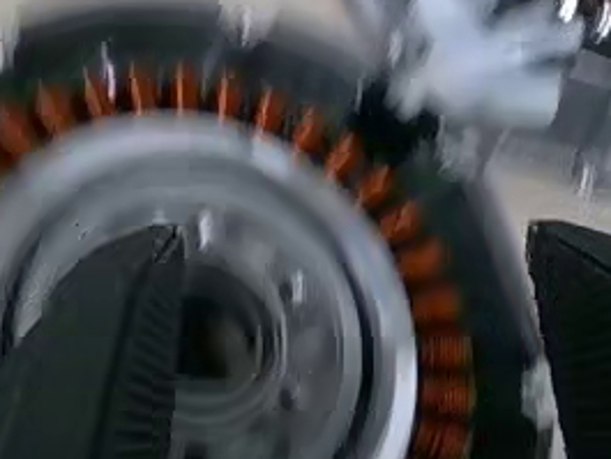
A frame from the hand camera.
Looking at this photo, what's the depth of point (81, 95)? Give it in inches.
4.8 in

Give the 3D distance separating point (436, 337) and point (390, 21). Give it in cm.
4.3 cm

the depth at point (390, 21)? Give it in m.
0.125 m

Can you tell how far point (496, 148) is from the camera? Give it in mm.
129 mm

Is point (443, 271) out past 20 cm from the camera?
no

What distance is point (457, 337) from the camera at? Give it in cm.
12.8 cm

